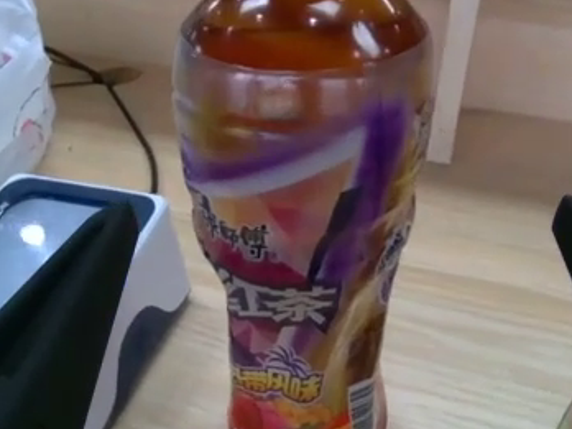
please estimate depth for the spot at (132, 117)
approximately 483 millimeters
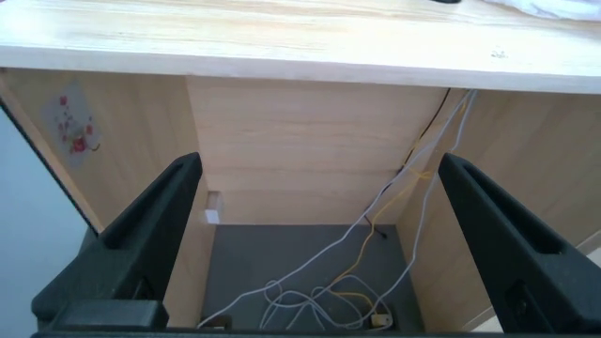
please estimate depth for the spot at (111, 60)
approximately 252 millimeters
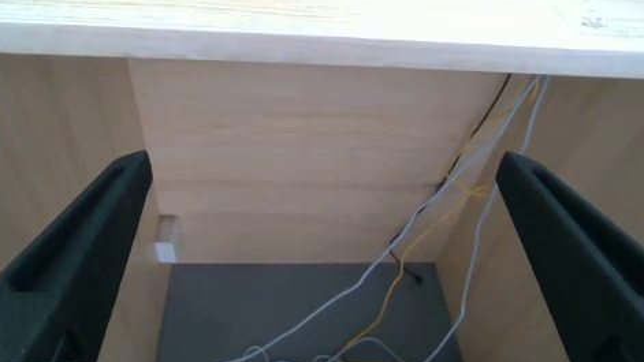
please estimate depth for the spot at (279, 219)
approximately 1101 millimeters
